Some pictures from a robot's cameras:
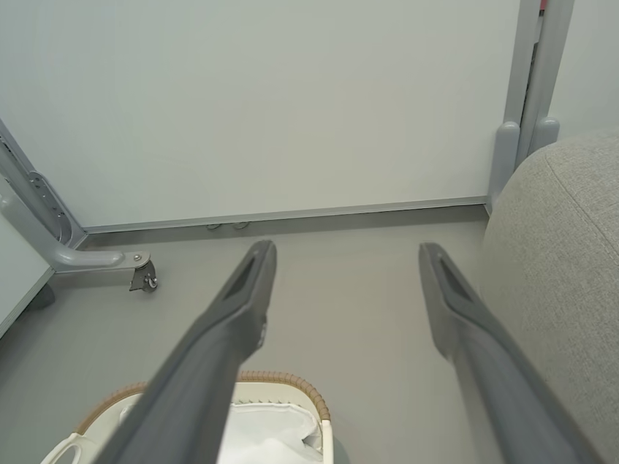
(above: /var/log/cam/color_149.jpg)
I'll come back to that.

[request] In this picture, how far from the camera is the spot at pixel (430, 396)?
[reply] roughly 51.1 centimeters
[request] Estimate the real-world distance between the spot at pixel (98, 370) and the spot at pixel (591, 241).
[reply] roughly 75.7 centimeters
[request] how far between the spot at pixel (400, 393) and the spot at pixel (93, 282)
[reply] roughly 71.8 centimeters
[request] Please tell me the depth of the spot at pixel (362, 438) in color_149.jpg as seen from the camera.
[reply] roughly 48.9 centimeters
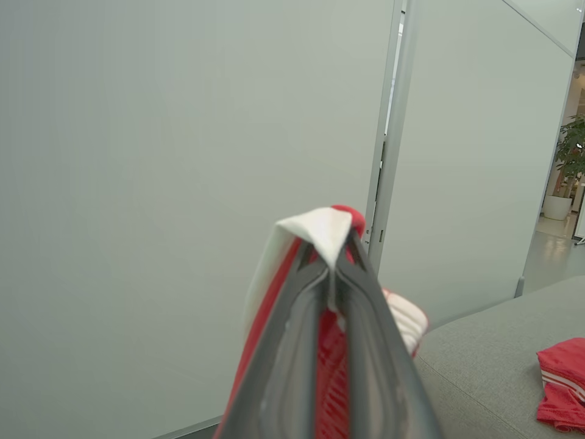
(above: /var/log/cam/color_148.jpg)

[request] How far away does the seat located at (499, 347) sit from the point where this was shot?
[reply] roughly 53.4 centimeters
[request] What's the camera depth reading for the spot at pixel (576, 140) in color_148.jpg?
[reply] roughly 345.0 centimeters
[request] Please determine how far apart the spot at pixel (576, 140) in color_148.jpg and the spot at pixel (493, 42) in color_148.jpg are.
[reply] roughly 415.1 centimeters
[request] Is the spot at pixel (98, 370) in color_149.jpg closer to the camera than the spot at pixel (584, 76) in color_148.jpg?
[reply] yes
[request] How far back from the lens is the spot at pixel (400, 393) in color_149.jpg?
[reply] roughly 52.3 centimeters
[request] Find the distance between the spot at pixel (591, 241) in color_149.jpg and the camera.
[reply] roughly 27.0 centimeters
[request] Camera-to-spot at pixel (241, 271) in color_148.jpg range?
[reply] roughly 63.6 centimeters
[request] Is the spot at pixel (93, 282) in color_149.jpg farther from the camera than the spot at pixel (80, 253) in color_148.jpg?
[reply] yes
